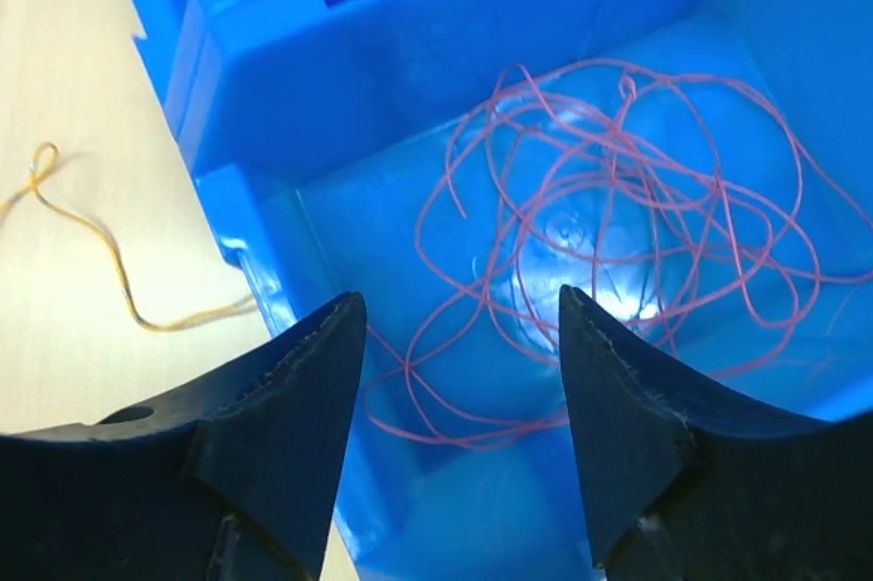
Do we move right or left to line up with the blue bin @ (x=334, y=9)?

Left.

After a 0.8 inches push forward along its pointing axis, is the end effector still shy of the blue bin?

Yep.

